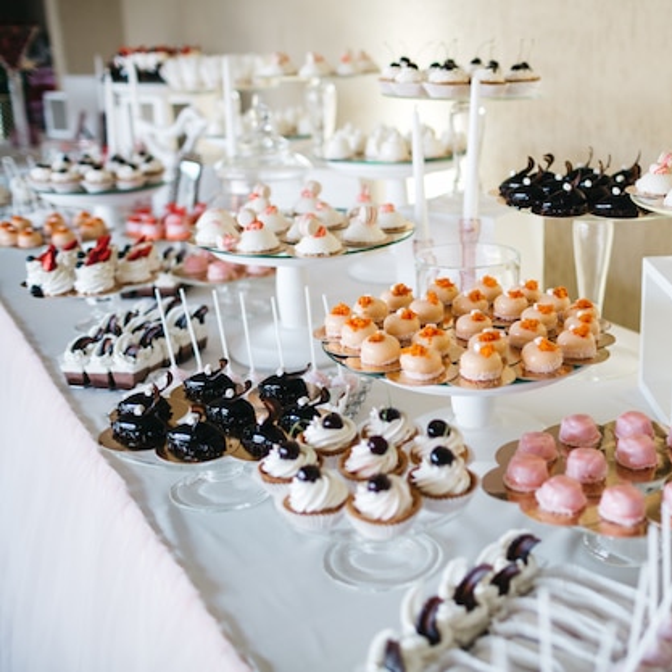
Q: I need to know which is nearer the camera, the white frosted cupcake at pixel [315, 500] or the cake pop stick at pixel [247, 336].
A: the white frosted cupcake
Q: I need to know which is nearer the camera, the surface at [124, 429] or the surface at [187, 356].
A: the surface at [124, 429]
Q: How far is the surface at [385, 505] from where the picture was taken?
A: about 1.18m
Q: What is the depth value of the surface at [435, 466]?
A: about 1.22m
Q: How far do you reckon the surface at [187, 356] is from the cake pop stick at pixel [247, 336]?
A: about 0.30m
